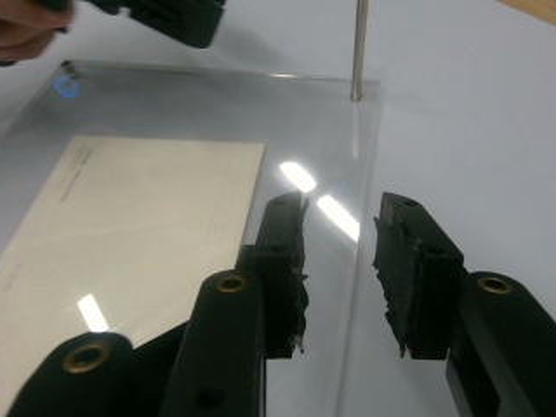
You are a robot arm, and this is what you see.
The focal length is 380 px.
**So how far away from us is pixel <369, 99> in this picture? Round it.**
The range from the camera to pixel <369, 99> is 0.25 m.

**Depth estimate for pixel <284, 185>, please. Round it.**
Pixel <284, 185> sits 0.22 m from the camera.

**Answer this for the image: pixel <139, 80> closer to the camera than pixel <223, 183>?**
Nope

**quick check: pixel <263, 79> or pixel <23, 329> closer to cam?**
Comparing pixel <263, 79> with pixel <23, 329>, the nearer to the camera is pixel <23, 329>.

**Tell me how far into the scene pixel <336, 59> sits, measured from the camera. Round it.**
In this image, the depth of pixel <336, 59> is roughly 0.28 m.

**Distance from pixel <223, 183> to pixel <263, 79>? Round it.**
From pixel <263, 79> to pixel <223, 183> it is 0.09 m.

